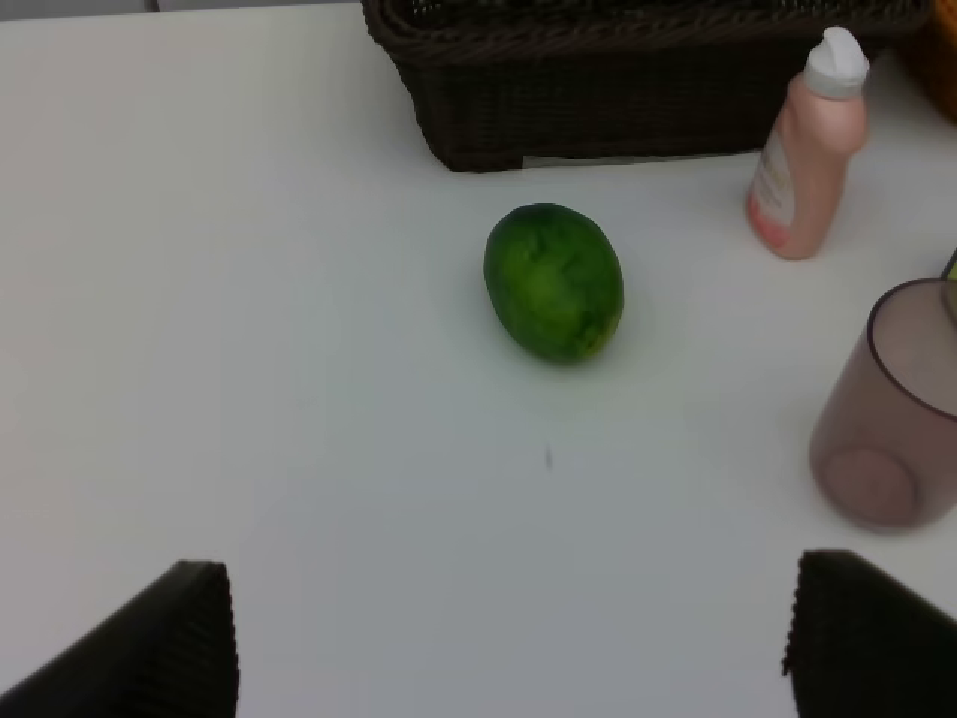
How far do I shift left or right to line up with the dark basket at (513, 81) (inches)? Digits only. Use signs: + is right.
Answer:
+0.5
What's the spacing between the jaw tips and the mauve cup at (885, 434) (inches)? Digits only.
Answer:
10.6
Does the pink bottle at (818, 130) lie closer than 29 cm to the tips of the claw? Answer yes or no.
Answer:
No.
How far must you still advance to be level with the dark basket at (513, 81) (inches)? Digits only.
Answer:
15.4
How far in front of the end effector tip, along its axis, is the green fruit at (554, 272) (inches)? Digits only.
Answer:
11.9
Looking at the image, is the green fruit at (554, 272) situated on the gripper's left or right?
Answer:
right
